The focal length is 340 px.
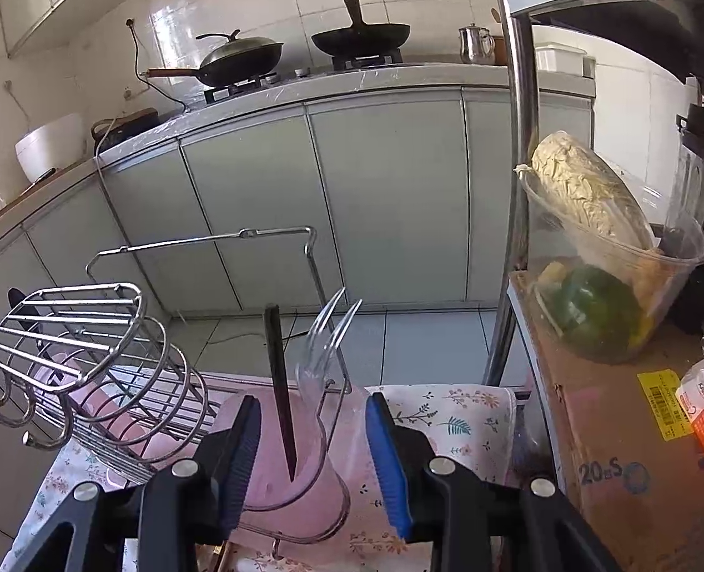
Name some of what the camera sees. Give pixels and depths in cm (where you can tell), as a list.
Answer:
- cardboard box (612, 467)
- black utensil (277, 385)
- pink cup (285, 482)
- clear plastic fork (327, 340)
- metal shelf post (519, 156): 37.0 cm

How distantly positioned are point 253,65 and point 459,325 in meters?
1.10

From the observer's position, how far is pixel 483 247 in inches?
37.85

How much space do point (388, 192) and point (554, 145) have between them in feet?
1.99

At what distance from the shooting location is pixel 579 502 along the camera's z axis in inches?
7.52

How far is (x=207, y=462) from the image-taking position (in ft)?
0.24

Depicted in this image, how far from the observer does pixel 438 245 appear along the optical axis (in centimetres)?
98.1

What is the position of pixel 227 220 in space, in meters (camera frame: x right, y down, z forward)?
(-0.381, -0.210, 1.000)

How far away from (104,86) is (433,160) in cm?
163.0

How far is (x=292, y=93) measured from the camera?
751 mm

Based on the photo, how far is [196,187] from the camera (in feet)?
3.08

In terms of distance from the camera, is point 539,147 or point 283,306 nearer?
point 539,147

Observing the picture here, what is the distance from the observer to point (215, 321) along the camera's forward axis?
4.205 ft

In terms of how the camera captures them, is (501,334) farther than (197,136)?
No

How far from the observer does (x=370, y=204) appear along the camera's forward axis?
93.0 cm

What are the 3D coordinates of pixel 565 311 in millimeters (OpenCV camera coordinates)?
(236, 22, 323)

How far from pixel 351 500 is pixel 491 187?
836 millimetres

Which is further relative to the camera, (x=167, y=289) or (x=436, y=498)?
(x=167, y=289)
